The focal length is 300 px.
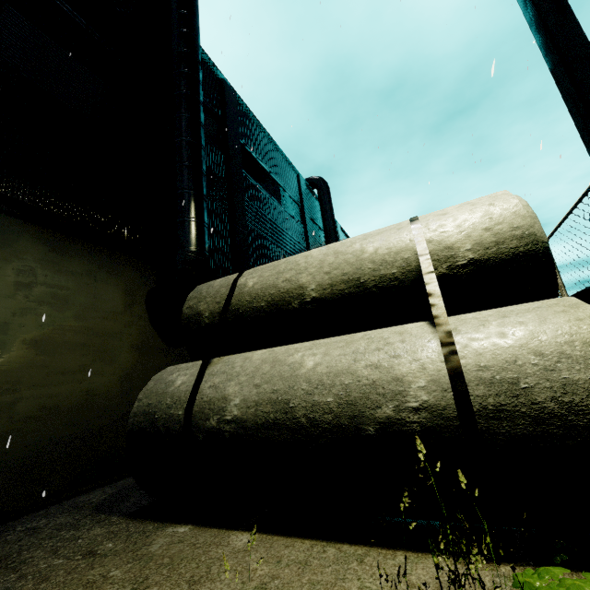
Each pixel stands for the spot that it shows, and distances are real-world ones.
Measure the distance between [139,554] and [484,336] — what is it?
3.97 metres

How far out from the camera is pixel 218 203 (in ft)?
37.0

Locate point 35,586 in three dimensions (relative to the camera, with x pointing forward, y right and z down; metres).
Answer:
(2.61, -2.29, 2.58)

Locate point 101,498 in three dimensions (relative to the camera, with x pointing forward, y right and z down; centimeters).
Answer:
(478, -313, 329)

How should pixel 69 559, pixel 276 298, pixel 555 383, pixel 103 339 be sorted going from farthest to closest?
pixel 103 339
pixel 276 298
pixel 69 559
pixel 555 383

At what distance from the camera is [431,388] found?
2631 mm

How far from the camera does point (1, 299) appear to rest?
493 cm

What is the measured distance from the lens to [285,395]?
328cm

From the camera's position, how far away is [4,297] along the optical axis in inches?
195

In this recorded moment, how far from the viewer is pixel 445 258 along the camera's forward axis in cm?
369

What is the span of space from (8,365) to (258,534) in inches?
190

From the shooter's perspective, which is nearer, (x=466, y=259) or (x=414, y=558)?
(x=414, y=558)

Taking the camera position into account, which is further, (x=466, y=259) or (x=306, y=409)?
(x=466, y=259)

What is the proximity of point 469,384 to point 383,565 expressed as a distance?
5.21 ft

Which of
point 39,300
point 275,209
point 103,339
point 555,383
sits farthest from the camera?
point 275,209

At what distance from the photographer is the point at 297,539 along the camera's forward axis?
9.32 ft

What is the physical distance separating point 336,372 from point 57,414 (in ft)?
17.3

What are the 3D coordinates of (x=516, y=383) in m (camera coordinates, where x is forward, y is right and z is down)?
(2.37, 1.78, 0.71)

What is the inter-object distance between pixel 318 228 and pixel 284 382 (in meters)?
20.5

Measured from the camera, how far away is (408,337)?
3.13m

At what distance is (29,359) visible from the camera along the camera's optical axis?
16.6 feet

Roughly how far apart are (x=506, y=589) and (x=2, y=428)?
649 centimetres

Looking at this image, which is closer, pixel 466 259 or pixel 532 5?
pixel 532 5
